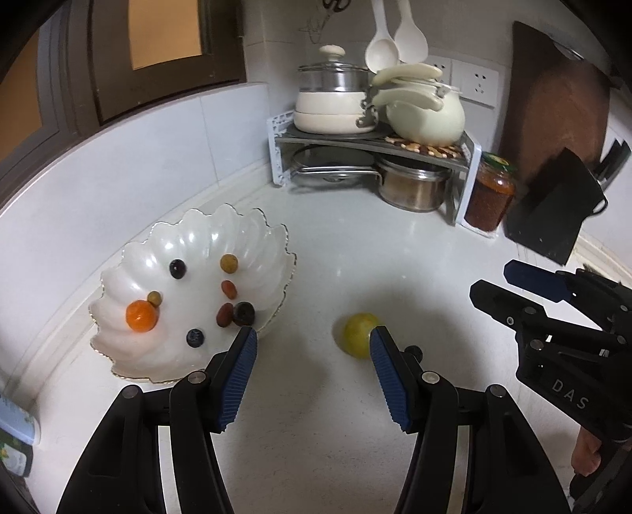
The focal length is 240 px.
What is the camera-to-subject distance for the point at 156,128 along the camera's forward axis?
0.935 ft

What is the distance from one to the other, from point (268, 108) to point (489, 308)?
1.874 feet

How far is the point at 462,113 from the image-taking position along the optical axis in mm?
319

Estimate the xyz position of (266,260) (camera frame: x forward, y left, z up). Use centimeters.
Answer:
(31.5, 6.1, 1.0)

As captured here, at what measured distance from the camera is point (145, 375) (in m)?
0.178

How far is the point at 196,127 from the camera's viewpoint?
13.75 inches

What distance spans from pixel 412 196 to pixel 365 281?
220 mm

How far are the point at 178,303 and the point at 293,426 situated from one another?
0.731 ft

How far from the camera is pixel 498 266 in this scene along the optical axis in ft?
1.083

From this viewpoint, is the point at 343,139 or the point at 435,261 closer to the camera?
the point at 435,261

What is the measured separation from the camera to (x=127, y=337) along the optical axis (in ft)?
0.777

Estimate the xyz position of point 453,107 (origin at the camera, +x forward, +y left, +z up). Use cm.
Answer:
(30.5, -24.8, 28.3)

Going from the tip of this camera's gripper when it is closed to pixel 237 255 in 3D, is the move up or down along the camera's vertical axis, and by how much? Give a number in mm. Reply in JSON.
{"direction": "up", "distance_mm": 53}

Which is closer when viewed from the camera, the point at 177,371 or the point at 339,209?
the point at 177,371

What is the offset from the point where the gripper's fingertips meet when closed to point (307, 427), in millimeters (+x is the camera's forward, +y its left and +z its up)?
(65, 5, -117)

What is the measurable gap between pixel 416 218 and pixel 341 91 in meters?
0.280

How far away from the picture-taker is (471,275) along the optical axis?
321 millimetres

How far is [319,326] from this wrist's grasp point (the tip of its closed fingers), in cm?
15.2

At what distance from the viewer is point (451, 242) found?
1.246 feet

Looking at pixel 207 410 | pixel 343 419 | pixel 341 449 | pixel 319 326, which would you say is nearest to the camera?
pixel 207 410

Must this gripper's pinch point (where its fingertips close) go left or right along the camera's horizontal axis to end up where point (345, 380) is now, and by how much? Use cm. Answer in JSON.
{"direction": "right", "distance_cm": 3.4}

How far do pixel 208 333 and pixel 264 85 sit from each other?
0.516 m

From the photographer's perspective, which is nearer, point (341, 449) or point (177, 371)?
point (341, 449)

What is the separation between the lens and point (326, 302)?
304 mm

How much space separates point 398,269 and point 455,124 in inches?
11.51

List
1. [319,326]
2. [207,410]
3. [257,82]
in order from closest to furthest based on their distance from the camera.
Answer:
[207,410], [319,326], [257,82]

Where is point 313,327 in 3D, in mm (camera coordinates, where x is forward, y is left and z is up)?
(278, -1, -69)
